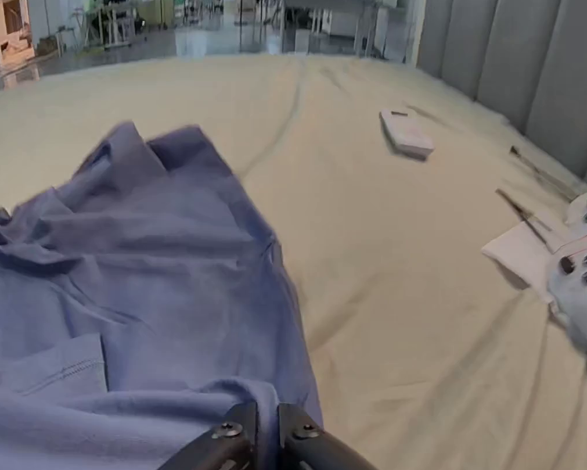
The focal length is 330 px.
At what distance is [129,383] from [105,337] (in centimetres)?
3.0

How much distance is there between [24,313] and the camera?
0.141 m

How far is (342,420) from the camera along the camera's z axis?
0.434ft

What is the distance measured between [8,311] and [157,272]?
9.9cm

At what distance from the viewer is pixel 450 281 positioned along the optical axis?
0.681 feet

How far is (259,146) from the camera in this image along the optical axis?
33.5 centimetres

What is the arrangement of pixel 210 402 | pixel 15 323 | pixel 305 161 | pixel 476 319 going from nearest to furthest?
pixel 210 402
pixel 15 323
pixel 476 319
pixel 305 161

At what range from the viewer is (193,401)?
114 mm

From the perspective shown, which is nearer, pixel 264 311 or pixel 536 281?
pixel 264 311

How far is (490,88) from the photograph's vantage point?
555 mm

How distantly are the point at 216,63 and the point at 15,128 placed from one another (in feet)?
1.470

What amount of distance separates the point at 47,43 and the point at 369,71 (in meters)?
6.876

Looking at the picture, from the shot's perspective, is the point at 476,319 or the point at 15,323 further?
the point at 476,319

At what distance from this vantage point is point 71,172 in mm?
280

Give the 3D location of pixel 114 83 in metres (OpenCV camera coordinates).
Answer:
(-0.350, -0.312, 0.555)

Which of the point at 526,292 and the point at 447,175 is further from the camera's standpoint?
the point at 447,175

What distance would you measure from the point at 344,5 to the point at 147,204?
122.79 inches

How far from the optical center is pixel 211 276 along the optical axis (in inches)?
6.80

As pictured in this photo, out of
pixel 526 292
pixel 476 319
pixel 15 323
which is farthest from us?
pixel 526 292

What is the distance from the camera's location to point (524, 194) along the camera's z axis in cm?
32.2

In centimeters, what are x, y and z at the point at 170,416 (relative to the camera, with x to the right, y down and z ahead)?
(-4.9, 7.2, 11.2)

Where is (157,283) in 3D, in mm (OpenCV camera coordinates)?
(-74, 25, 167)

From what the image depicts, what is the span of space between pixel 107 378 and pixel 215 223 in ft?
0.368
